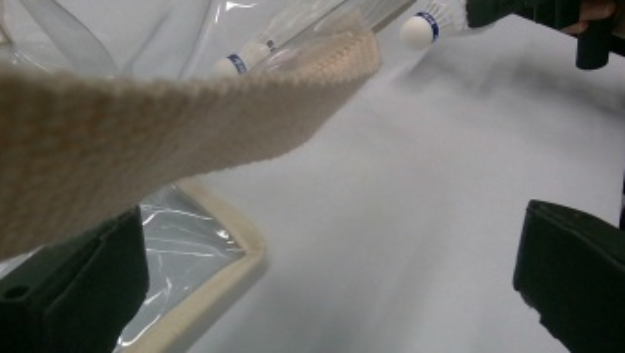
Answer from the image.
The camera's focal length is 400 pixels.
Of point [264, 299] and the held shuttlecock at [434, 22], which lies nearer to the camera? Point [264, 299].
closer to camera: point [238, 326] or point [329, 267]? Point [238, 326].
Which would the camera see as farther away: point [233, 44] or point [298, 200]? Point [233, 44].
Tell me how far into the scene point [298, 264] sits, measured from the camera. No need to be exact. 18 cm.
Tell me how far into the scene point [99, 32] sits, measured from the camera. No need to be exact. 30 cm.
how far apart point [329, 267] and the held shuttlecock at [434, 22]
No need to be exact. 24 cm.
